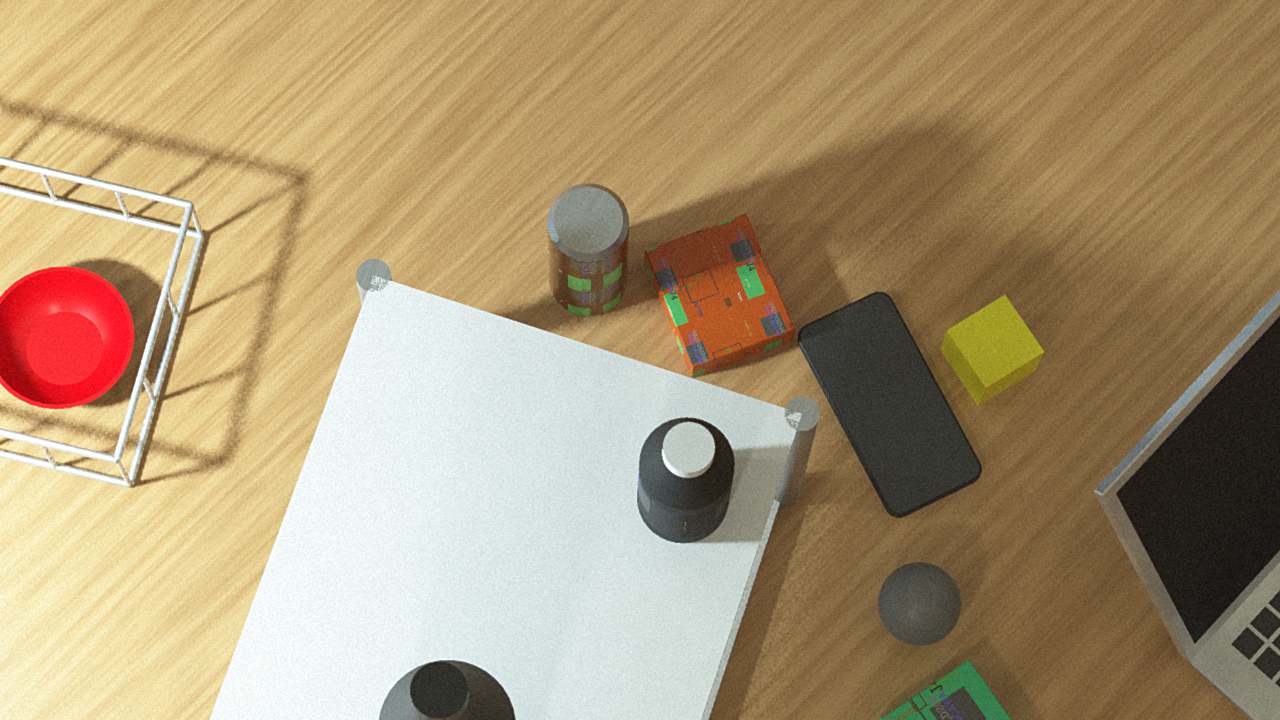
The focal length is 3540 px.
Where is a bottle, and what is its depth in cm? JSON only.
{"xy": [685, 479], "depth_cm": 205.9}
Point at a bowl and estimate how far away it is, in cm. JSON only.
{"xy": [63, 337], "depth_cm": 239.8}
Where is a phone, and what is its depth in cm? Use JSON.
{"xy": [889, 404], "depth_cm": 239.0}
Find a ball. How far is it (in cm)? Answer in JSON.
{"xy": [919, 603], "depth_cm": 230.6}
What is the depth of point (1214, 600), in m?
2.329
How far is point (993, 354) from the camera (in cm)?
236.0
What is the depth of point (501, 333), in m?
2.195
